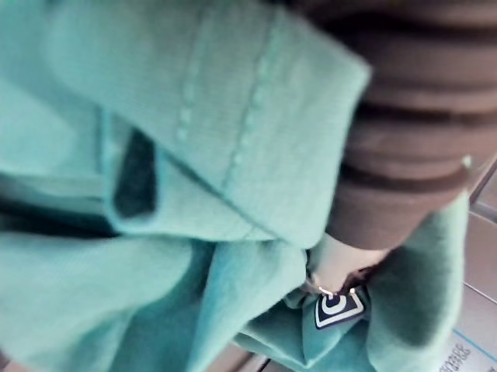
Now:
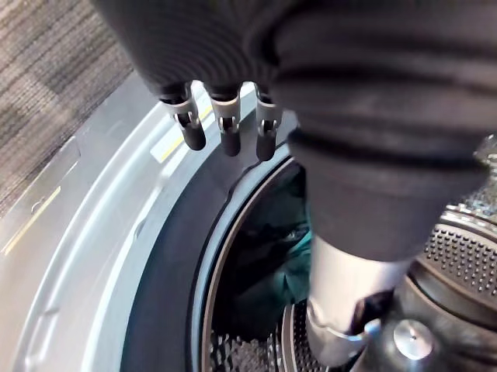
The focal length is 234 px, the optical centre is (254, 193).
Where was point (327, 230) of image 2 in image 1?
on the gripper
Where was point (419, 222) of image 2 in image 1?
on the gripper
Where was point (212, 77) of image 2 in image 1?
moved
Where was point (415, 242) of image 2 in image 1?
on the gripper
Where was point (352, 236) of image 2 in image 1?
on the gripper
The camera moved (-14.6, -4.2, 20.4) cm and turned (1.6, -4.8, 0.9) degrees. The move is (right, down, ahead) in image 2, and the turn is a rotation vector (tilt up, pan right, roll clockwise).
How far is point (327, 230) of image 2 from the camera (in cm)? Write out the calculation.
In image 1: it moves with the camera, so can't triangulate
Depth ≈ 6.4 cm
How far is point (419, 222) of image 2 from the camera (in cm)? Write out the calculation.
In image 1: it moves with the camera, so can't triangulate
Depth ≈ 5.5 cm
